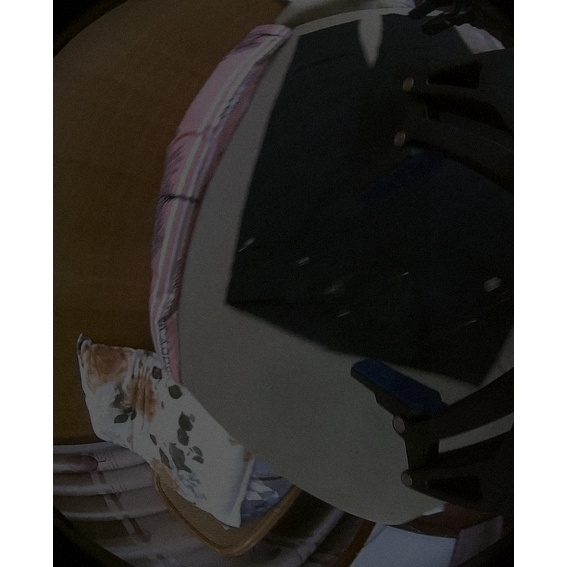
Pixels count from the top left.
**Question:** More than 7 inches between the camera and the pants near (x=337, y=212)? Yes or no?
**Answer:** yes

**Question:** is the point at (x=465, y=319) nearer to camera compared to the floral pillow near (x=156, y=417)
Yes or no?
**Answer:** yes

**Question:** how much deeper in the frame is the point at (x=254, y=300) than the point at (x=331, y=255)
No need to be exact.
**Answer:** 2 inches

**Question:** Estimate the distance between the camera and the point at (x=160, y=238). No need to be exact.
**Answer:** 15 inches

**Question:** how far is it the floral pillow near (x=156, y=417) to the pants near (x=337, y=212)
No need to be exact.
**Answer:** 25 inches

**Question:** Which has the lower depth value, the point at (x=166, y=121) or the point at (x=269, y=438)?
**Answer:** the point at (x=269, y=438)

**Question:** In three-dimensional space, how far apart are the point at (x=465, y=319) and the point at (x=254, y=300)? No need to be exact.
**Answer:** 10 inches

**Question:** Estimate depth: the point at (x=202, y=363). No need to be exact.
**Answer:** 15 inches

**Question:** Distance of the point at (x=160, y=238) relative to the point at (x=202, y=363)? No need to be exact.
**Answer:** 10 inches

